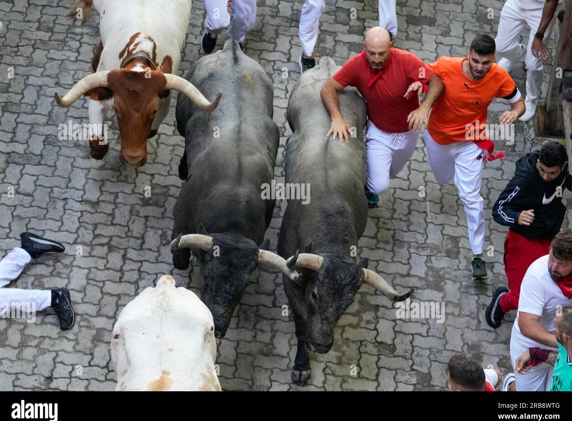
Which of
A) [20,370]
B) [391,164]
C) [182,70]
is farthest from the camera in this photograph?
[182,70]

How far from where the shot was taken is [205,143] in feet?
26.4

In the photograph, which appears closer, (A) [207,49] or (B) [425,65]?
(B) [425,65]

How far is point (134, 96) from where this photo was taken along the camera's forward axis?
7.81 metres

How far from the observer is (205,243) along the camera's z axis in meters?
6.81

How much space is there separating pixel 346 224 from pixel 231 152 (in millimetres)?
1405

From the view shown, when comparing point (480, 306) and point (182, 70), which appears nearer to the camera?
point (480, 306)

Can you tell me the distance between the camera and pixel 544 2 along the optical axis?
989 centimetres

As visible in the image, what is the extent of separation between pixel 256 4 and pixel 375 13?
1835mm

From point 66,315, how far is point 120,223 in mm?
1407

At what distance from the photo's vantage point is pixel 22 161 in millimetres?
9336

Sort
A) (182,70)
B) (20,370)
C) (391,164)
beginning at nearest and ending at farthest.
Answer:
(20,370) < (391,164) < (182,70)

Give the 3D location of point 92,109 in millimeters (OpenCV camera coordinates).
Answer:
(-2182, -1134, 8667)

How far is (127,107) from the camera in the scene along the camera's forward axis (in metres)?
7.84

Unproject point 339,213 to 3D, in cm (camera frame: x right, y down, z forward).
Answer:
(52, 3, 747)

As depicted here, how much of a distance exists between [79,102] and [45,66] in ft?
2.75

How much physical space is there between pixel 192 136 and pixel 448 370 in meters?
3.96

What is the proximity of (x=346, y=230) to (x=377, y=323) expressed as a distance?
57.9 inches

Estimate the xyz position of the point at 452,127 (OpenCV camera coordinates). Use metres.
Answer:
(1.84, -0.91, 8.50)

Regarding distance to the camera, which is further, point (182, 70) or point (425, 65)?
point (182, 70)

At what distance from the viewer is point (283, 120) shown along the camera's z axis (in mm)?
10075

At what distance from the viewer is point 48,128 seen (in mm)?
9721

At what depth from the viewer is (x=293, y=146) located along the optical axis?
8433 millimetres
